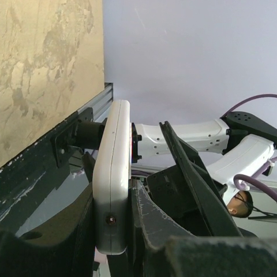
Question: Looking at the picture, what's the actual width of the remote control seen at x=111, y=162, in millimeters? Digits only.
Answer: 17

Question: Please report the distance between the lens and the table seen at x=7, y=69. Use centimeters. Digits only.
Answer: 34.2

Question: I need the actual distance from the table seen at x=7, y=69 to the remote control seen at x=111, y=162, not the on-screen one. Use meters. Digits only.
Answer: 0.296

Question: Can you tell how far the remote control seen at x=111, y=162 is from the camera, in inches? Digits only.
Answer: 4.7

